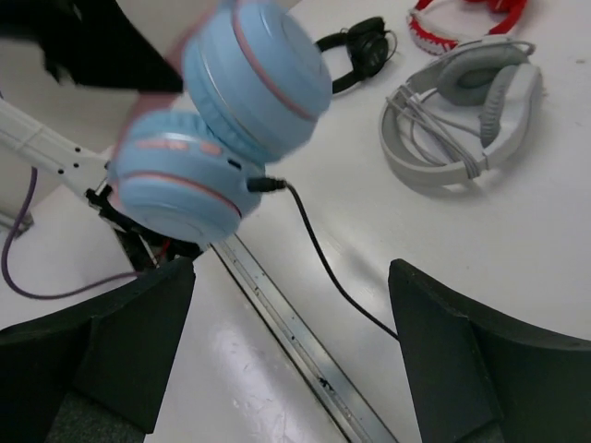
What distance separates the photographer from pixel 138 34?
284 millimetres

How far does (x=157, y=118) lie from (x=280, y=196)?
37.3 centimetres

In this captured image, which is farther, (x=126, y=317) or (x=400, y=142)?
(x=400, y=142)

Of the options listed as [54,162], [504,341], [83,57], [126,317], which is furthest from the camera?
[54,162]

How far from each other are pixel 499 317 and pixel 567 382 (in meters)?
0.04

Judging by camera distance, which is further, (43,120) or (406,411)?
(43,120)

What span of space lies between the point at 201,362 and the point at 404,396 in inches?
10.27

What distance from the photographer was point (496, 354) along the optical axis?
0.213 ft

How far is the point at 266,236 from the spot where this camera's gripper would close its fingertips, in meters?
0.41

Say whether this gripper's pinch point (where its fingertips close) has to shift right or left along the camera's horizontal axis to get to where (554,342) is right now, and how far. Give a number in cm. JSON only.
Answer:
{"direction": "right", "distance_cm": 5.1}

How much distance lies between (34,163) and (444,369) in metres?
0.52

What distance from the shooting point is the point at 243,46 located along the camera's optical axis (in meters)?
0.18

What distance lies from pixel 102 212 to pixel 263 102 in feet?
1.29

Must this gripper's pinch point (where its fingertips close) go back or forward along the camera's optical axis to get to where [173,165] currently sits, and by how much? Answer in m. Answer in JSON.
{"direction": "forward", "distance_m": 0.049}

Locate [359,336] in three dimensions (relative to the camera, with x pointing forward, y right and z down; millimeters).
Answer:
(440, 68, 143)

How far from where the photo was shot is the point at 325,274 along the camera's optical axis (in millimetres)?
493

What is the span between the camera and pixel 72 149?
1.510 feet

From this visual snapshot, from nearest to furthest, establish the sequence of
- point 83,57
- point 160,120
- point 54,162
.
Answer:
1. point 160,120
2. point 83,57
3. point 54,162

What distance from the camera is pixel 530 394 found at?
0.06m

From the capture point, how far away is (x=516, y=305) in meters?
0.40

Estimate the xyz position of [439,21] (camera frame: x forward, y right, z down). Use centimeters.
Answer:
(65.2, 24.6, -35.9)

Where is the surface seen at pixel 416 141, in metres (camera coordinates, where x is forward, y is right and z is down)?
(0.546, 0.171, -0.117)

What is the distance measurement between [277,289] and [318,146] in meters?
0.25

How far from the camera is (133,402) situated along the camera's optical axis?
0.10 meters

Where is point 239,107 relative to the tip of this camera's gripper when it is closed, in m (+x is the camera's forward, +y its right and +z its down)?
(0.044, -0.028, -0.078)

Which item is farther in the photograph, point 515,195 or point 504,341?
point 515,195

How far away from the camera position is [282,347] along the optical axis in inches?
18.44
